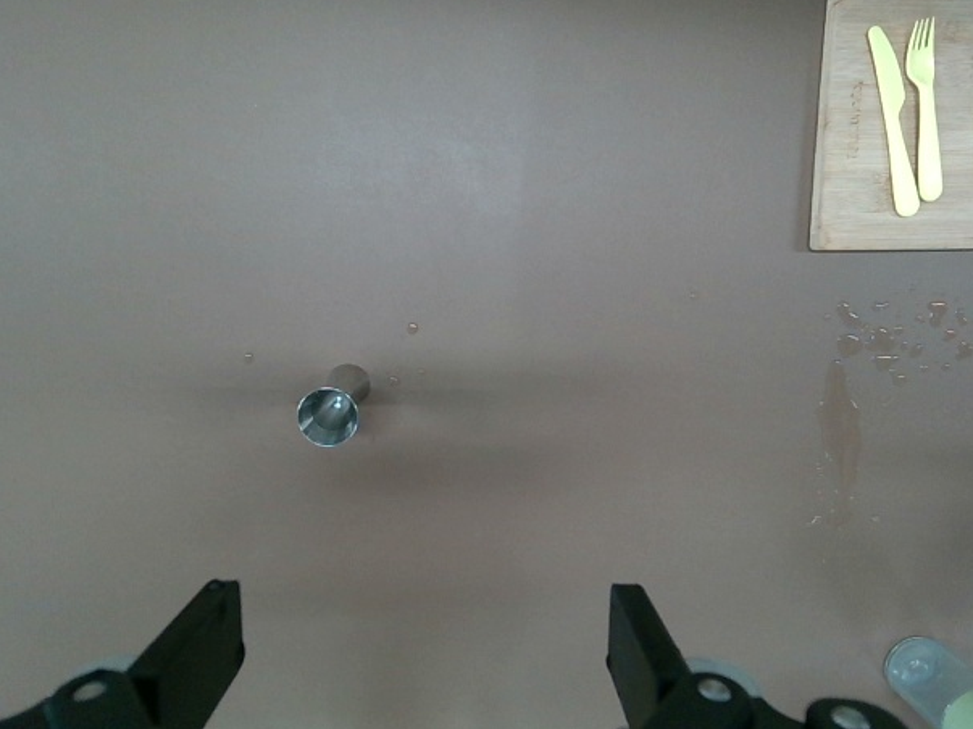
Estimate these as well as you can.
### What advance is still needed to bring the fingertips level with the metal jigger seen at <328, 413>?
About 355 millimetres.

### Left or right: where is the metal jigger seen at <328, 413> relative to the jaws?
Left.

